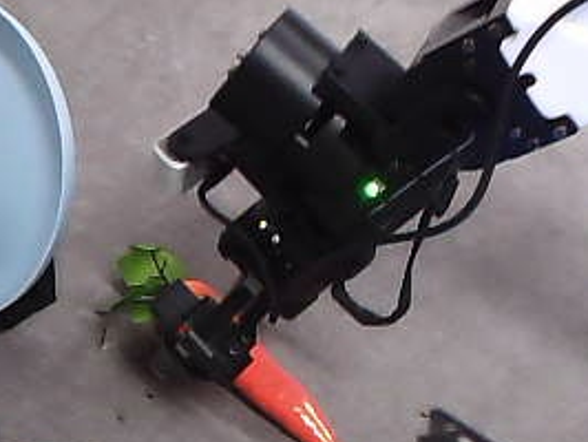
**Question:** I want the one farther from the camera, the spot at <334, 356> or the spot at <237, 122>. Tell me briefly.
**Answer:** The spot at <334, 356>, by depth.

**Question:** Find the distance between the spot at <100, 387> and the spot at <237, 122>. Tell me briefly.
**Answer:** Around 20.9 cm.

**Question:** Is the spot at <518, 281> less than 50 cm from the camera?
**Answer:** No

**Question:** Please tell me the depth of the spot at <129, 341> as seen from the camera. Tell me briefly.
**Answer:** Around 62.9 cm.

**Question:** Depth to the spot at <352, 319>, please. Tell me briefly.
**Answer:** Close to 66.6 cm.

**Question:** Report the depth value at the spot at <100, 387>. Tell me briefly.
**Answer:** Somewhere near 59.9 cm.

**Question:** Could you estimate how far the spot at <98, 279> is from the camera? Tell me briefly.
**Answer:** Close to 66.8 cm.

